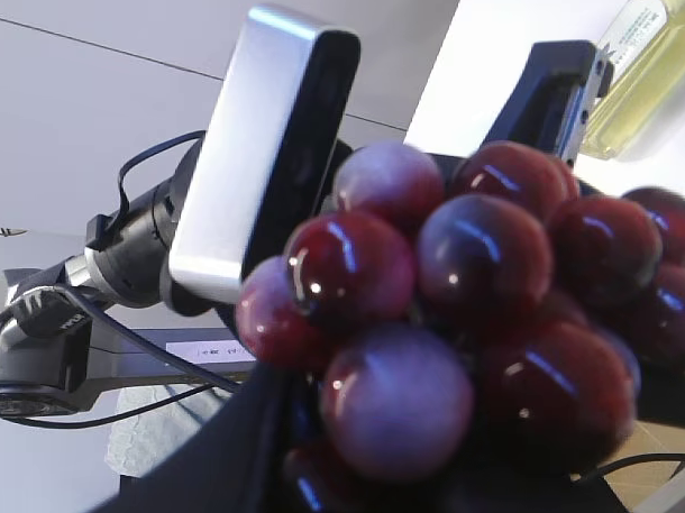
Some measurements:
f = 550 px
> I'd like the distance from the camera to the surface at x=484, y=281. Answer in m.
0.074 meters
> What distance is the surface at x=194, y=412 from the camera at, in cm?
181.1 centimeters
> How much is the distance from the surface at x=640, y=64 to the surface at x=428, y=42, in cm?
67.7 centimeters
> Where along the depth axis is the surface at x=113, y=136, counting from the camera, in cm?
102.8 centimeters
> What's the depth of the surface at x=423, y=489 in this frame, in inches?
3.1 inches
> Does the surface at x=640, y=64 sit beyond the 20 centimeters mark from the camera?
yes
